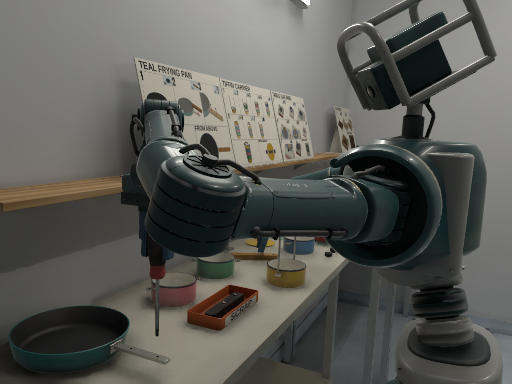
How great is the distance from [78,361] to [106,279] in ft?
1.287

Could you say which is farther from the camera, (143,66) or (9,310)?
(143,66)

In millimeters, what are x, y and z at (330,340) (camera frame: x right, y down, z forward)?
(291, 579, 1790)

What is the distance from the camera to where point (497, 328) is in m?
3.022

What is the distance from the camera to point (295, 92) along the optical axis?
233.2 cm

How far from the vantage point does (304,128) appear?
2232 millimetres

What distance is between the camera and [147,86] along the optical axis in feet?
3.734

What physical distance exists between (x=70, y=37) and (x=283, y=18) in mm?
1291

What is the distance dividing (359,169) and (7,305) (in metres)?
0.746

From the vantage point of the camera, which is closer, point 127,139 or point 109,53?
point 109,53

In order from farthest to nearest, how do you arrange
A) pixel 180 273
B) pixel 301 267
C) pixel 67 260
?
pixel 301 267
pixel 180 273
pixel 67 260

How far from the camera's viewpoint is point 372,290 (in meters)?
1.754

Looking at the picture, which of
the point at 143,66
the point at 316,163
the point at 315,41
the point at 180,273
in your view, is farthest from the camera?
the point at 316,163

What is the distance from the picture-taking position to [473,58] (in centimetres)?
291.7

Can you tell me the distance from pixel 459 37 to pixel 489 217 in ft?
3.855

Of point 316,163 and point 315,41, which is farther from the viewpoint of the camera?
point 316,163

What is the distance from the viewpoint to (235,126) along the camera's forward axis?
155.5 cm

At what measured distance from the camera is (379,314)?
10.654 ft

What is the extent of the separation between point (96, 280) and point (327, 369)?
105.9 centimetres

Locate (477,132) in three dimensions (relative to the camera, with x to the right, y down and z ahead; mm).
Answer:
(1426, -383, 2953)

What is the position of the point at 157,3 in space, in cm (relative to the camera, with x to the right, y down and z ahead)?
(-27.1, -51.9, 126.4)

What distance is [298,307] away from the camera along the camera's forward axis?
1.181 metres

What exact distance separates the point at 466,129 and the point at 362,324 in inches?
57.10
